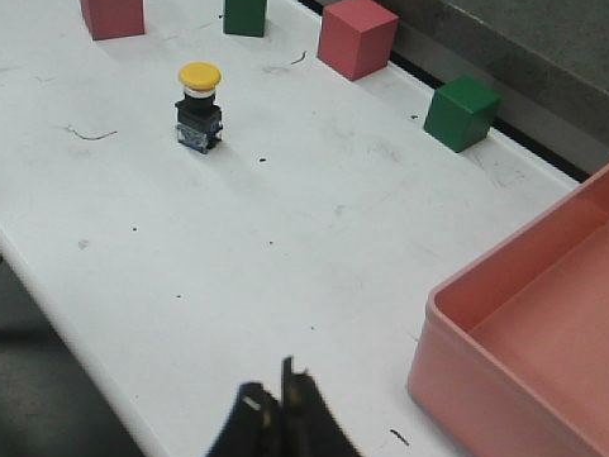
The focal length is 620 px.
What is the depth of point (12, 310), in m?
1.328
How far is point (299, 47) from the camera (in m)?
0.736
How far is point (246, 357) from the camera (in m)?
0.454
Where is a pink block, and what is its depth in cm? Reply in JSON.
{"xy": [356, 38], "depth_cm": 66.2}
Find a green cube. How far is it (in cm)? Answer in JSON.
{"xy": [464, 106], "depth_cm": 59.9}
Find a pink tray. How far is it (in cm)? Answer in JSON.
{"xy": [545, 366], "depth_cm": 46.4}
